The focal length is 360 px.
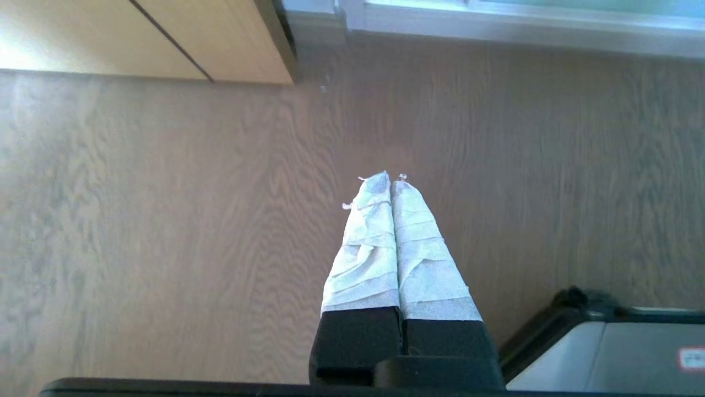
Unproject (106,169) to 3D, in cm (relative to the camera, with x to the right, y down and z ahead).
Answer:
(-48.7, -6.6, 69.6)

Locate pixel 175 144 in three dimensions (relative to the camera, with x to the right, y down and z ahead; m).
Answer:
(-0.348, -0.114, 0.695)

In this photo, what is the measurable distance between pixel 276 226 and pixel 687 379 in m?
0.605

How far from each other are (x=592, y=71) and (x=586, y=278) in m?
0.395

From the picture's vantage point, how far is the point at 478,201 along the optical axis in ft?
2.214

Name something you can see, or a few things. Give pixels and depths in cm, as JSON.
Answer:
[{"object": "light wood panel", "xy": [163, 43], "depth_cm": 56.2}]

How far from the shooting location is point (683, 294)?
65.0 cm

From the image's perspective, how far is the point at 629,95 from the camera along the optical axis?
2.234 ft

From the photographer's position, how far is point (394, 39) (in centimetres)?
70.4

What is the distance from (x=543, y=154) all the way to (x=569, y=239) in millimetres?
167

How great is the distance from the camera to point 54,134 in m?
0.705

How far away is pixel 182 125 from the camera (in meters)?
0.698

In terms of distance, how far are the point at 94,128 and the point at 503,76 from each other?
0.810m

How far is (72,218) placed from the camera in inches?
27.26

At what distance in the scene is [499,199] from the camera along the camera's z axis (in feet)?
2.211
